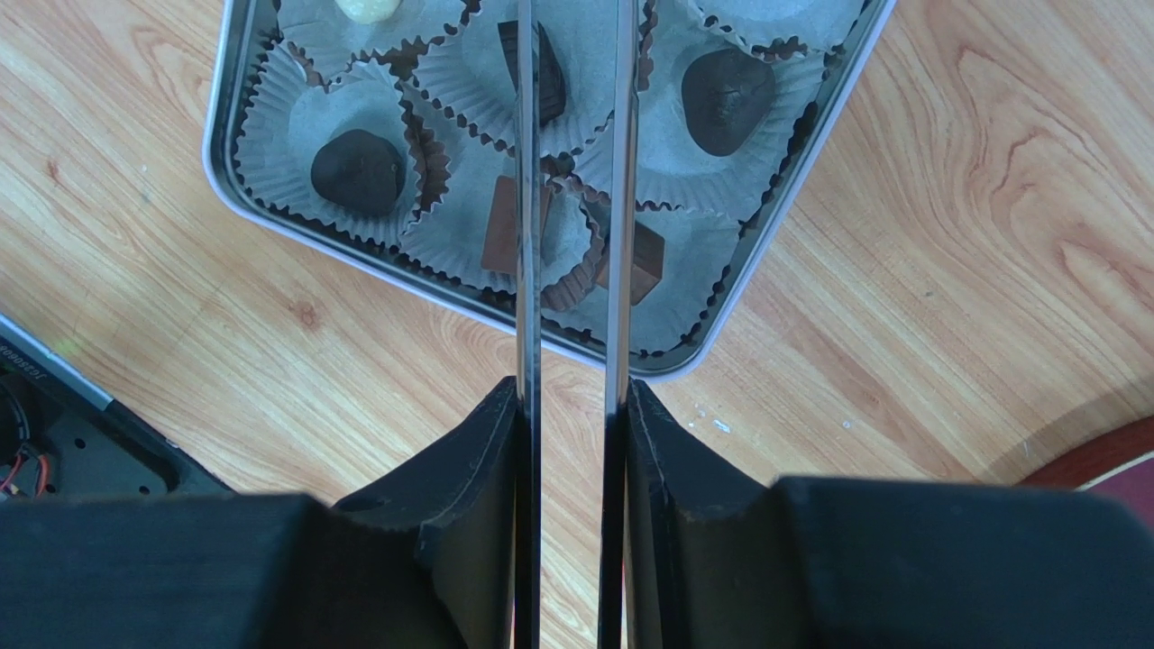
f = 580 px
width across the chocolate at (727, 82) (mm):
31
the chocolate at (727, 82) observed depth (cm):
19.3
